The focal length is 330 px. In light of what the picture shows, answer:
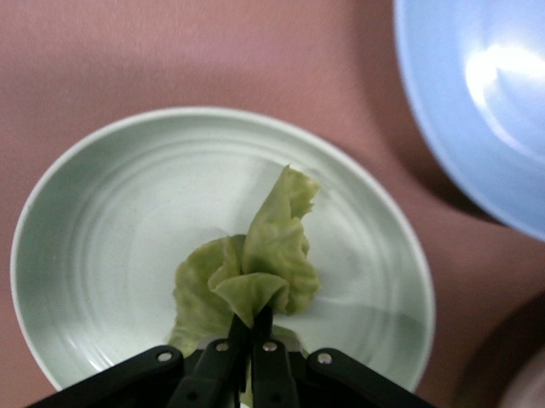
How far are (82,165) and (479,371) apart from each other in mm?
217

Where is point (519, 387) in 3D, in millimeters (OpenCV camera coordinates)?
(121, 89, 162)

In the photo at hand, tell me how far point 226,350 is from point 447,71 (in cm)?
12.6

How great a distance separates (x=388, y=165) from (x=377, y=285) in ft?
0.174

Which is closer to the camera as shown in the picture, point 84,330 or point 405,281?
point 405,281

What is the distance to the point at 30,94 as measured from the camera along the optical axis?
151mm

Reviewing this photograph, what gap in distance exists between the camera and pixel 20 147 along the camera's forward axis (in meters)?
0.160

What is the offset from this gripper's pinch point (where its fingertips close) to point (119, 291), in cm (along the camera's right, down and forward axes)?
(-6.9, -2.0, 0.2)

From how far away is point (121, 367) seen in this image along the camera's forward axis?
0.108 metres

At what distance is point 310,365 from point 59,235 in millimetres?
128

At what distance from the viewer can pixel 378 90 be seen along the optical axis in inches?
5.38

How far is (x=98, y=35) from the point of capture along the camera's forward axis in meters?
0.141

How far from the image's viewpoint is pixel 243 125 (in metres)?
0.127

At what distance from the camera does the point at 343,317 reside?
0.514 feet

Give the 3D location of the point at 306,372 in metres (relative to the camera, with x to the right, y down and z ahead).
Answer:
(0.010, 0.056, 0.111)

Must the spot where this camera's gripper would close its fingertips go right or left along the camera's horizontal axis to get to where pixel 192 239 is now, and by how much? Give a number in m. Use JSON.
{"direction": "left", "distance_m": 0.029}

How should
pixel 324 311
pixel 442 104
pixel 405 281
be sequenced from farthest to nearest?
pixel 324 311 → pixel 405 281 → pixel 442 104

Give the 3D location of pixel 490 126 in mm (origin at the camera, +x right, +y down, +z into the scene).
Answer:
(81, -31, 123)

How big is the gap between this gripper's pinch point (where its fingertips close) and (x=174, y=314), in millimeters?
42

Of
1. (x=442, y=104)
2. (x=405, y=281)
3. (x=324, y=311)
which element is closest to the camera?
(x=442, y=104)

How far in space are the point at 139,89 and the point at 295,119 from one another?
0.071m

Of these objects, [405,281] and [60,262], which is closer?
[405,281]

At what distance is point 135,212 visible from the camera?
153mm

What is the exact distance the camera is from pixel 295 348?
128 mm

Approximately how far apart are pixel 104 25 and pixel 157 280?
0.117m

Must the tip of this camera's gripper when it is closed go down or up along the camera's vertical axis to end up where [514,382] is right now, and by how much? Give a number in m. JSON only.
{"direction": "down", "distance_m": 0.028}

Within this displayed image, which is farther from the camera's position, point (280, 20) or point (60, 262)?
point (60, 262)
